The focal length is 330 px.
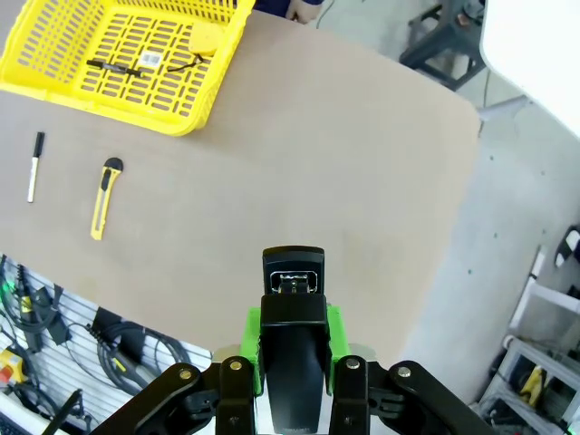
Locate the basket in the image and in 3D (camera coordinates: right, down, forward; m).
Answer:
[128,54], at (-0.252, -0.283, 0.451)

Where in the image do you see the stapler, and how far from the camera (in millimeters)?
(292, 309), 121 millimeters

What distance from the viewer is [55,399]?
0.646 m

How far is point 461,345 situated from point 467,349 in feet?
0.141

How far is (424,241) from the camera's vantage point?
0.491 m

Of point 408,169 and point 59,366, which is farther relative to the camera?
point 59,366

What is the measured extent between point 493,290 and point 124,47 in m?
1.595

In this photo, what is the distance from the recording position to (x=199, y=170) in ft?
1.605

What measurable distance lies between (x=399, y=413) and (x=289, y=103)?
45.1cm

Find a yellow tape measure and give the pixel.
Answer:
(206,37)

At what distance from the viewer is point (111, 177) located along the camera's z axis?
487 mm

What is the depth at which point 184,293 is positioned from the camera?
0.509 metres

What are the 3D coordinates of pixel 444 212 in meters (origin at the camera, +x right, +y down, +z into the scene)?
(0.259, -0.024, 0.485)

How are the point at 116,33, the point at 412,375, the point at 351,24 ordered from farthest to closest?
the point at 351,24, the point at 116,33, the point at 412,375

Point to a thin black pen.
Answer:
(113, 66)

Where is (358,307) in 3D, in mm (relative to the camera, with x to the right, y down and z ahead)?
(122, 128, 509)

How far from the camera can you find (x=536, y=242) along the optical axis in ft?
4.094

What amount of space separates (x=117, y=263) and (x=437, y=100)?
1.945ft

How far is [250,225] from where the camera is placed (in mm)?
498

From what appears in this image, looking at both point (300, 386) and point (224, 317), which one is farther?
point (224, 317)

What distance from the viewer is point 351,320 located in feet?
1.679
